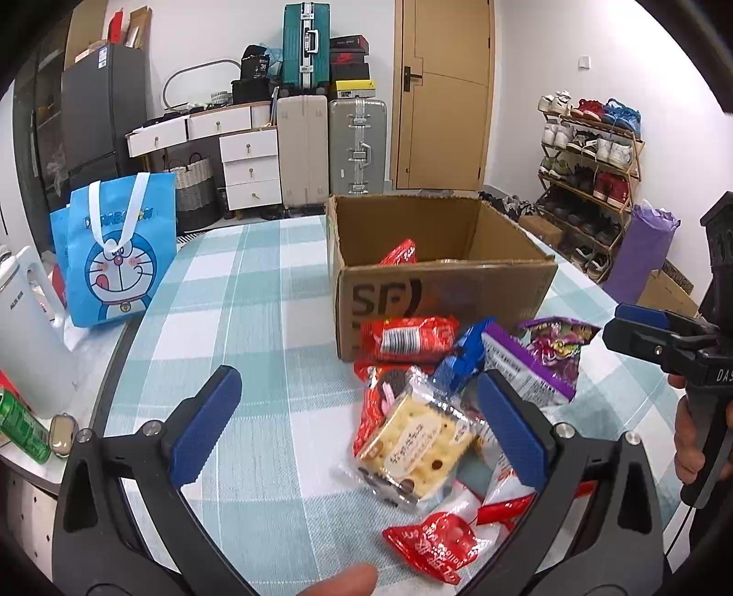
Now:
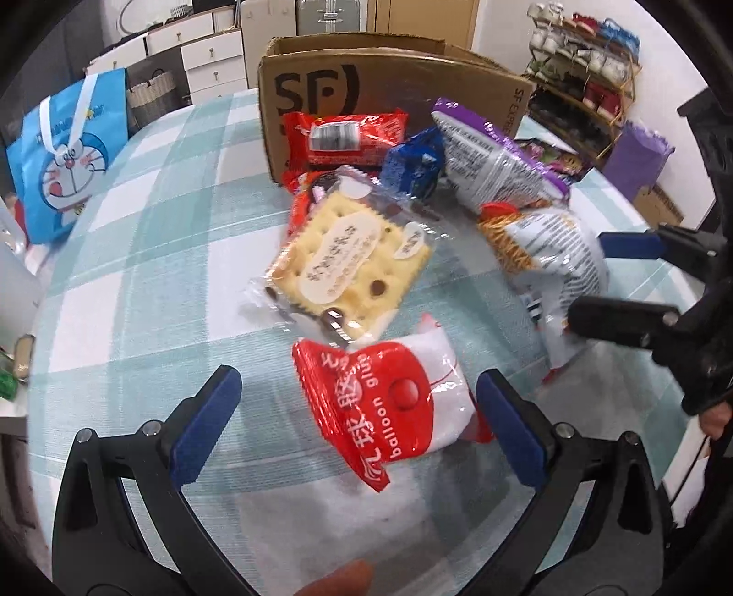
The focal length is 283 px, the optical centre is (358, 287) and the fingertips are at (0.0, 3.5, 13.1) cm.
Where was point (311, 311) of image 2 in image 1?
[392, 481]
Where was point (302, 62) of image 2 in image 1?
[378, 276]
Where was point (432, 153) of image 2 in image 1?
[476, 367]
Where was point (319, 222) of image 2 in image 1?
[397, 421]
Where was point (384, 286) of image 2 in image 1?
[441, 463]
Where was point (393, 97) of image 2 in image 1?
[446, 301]
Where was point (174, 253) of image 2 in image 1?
[258, 417]
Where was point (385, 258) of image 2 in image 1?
[443, 445]
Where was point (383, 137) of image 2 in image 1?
[438, 341]
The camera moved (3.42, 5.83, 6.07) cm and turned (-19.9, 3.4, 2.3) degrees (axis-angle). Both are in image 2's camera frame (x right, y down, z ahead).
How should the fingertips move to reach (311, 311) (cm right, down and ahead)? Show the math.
Match in image 1: (392, 481)
Lens distortion: too large to triangulate
Estimated depth ≈ 12.3 cm
Right of the camera = (x − centre x) × depth ÷ focal length = (311 − 358) × 12.3 ÷ 283 = -2.0 cm
Down from the camera = (y − centre y) × depth ÷ focal length = (311 − 287) × 12.3 ÷ 283 = 1.0 cm
Offset = (right, down, depth) − fingertips = (-2.0, 1.0, 12.3) − (0.0, 3.5, 13.1) = (-2.0, -2.5, -0.8) cm
Is that point where the fingertips would close? no
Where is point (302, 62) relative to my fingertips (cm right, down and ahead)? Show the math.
Match in image 1: (378, 276)
Lens distortion: too large to triangulate
Estimated depth ≈ 12.8 cm
Right of the camera ≈ -3.4 cm
Down from the camera ≈ -13.6 cm
Offset = (right, down, depth) − fingertips = (-3.4, -13.6, 12.8) − (0.0, 3.5, 13.1) = (-3.4, -17.1, -0.3) cm
Is that point where the fingertips would close? no
